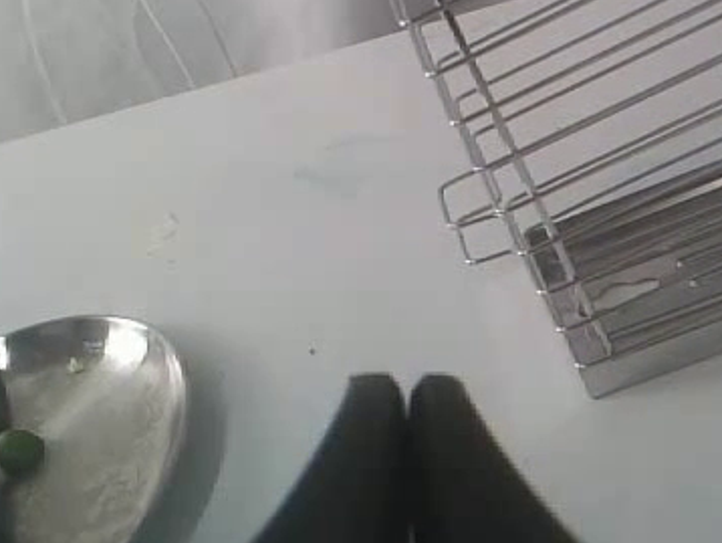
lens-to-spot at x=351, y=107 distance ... 727 millimetres
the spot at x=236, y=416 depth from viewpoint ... 476 millimetres
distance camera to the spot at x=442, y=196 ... 571 millimetres
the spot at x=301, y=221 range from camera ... 610 millimetres
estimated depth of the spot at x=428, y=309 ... 490 millimetres
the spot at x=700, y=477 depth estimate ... 352 millimetres
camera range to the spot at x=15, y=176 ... 879 millimetres
